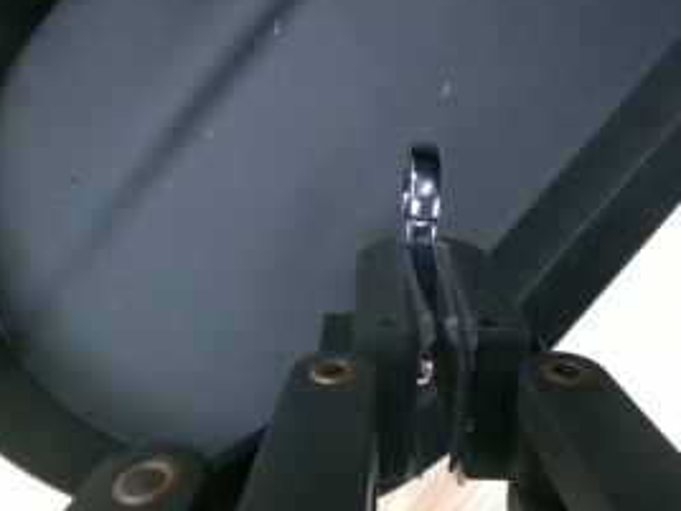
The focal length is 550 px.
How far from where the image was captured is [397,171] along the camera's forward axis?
0.153 metres

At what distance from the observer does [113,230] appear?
150 millimetres

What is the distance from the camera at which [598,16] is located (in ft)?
0.499

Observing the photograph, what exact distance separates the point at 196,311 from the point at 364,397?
9.5cm

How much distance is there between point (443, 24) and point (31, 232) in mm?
124

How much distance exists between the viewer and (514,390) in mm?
78

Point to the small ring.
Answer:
(425, 191)

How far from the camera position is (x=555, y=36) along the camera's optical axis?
15.2 centimetres

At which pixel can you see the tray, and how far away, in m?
[143, 199], 0.150 m

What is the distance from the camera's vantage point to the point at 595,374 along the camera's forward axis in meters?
0.071

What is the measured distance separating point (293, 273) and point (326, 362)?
7.9 centimetres

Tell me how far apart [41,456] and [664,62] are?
0.194m

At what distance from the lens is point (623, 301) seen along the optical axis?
158 millimetres

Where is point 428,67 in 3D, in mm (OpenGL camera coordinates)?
(24, 52, -151)

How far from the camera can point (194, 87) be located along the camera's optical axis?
0.148 metres

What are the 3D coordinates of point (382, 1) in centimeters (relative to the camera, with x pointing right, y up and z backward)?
(1.2, 6.9, -14.9)
